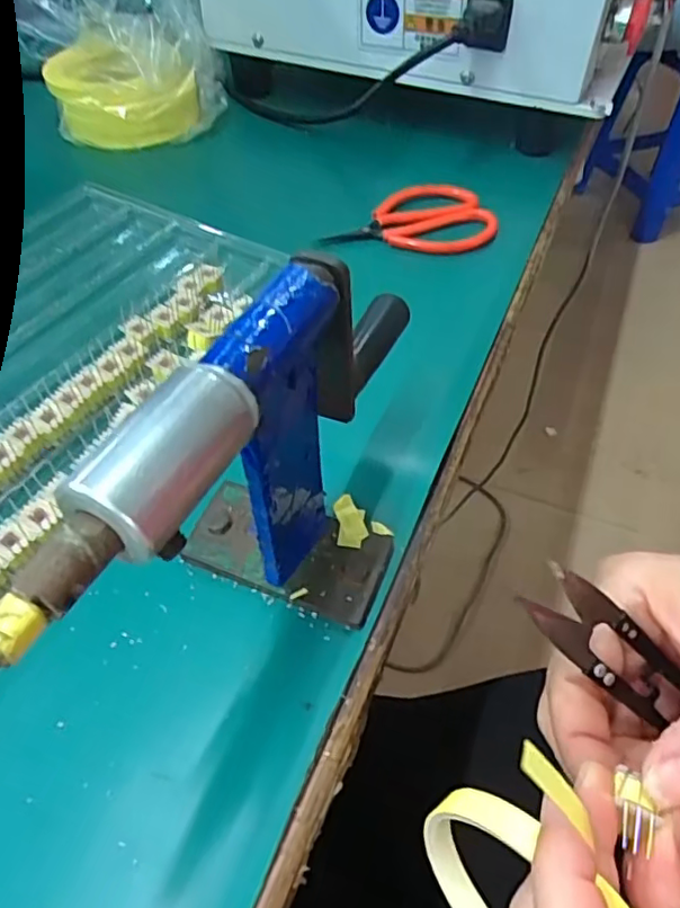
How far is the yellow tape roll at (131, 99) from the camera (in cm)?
49.7
